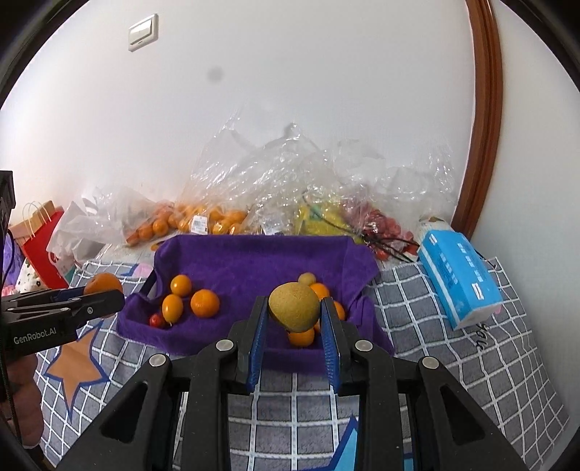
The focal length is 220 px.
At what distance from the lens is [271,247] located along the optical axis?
0.38 m

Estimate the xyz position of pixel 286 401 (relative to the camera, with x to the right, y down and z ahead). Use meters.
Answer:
(-0.008, 0.166, 0.199)

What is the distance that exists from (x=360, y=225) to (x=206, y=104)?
0.40m

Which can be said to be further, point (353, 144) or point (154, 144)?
point (154, 144)

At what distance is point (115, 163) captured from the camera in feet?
1.44

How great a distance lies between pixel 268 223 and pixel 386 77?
390 mm

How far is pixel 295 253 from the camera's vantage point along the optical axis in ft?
1.22

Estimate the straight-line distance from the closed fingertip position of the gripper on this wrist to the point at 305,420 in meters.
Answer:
0.15

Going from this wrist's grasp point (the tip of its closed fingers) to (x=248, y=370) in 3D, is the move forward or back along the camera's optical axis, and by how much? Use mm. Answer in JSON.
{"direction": "back", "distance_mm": 61}

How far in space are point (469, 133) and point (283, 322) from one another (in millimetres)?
595

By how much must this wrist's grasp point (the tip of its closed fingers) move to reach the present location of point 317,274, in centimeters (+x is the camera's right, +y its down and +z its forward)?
(3.4, 0.6, 21.4)

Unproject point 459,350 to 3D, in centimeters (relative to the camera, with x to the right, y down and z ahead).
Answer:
(21.6, 13.5, 20.8)

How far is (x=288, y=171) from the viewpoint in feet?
1.30

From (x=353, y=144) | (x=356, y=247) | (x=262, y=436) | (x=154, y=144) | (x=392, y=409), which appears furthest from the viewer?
(x=154, y=144)

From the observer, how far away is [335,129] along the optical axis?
1.340 feet

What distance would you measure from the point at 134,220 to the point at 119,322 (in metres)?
0.22

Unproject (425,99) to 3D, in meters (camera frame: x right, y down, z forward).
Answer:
(0.281, -0.318, 0.341)

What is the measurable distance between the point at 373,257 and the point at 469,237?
0.38 meters

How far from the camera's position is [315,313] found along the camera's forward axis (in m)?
0.11

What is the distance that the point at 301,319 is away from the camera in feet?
0.36

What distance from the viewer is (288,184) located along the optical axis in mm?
399

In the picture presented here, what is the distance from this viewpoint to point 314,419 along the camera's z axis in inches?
7.08

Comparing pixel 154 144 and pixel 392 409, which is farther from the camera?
pixel 154 144

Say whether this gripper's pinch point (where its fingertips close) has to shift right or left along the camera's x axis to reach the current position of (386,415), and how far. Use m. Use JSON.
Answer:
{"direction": "right", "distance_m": 0.024}

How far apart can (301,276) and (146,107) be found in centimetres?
51.3

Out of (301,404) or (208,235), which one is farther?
(208,235)

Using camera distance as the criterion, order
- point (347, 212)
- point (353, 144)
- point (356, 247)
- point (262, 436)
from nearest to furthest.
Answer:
point (262, 436) < point (353, 144) < point (356, 247) < point (347, 212)
